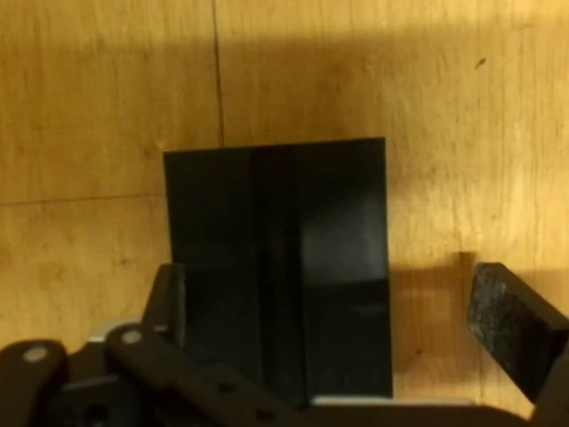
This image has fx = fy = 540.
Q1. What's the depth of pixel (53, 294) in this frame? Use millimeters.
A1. I'd estimate 172 mm.

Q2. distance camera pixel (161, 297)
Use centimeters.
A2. Estimated at 12.8 cm.

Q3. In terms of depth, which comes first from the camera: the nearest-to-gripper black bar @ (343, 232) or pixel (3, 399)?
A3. Looks like pixel (3, 399).

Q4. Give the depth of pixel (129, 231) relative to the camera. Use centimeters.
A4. It's 17.0 cm away.

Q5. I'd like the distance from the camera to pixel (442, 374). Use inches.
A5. Roughly 7.1 in.

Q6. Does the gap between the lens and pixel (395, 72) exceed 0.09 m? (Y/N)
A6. Y

